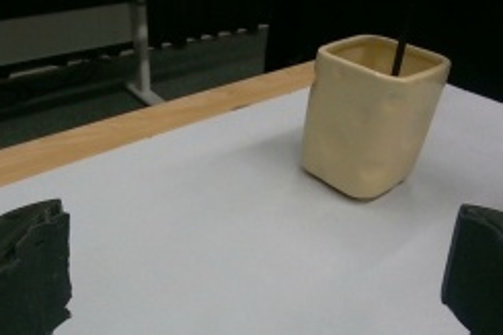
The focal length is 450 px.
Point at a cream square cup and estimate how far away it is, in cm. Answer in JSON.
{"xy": [374, 118], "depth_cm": 32.8}
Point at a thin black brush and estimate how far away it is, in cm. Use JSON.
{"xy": [401, 50], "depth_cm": 34.4}
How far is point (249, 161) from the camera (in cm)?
42.6
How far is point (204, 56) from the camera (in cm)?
239.4
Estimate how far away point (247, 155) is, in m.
0.435
